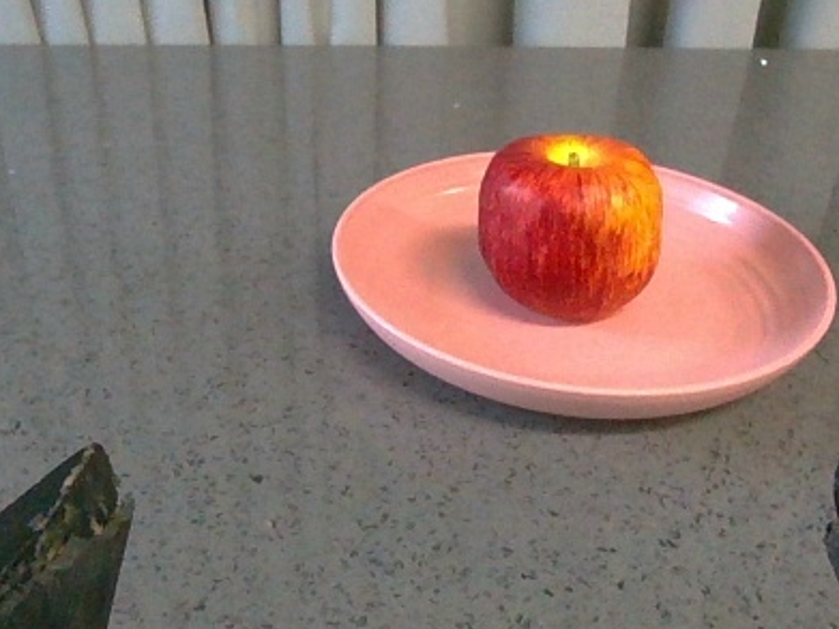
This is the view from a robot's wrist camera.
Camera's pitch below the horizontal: 32 degrees
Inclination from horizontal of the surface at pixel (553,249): 88 degrees
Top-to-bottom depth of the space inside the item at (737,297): 2.4 centimeters
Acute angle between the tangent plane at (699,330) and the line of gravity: 84 degrees
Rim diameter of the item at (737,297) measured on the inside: 18.2 centimeters
